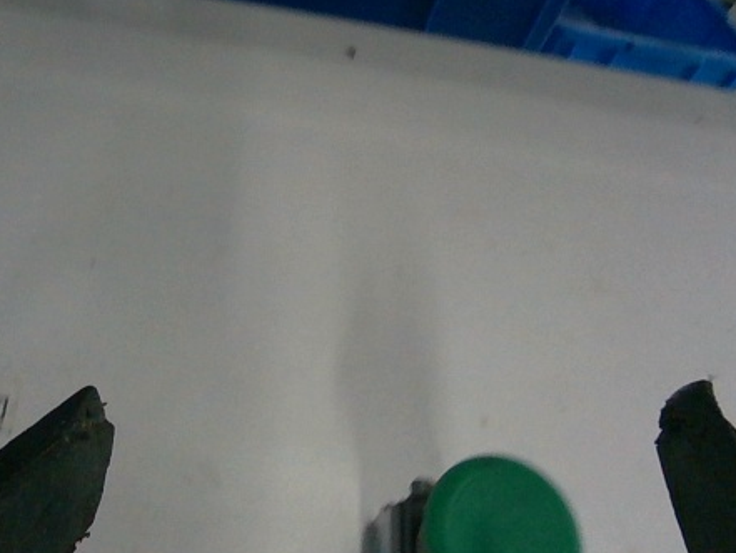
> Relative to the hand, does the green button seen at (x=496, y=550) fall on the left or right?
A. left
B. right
B
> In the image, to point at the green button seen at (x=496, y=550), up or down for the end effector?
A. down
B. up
A
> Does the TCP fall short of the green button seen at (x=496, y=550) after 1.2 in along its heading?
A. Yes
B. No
B
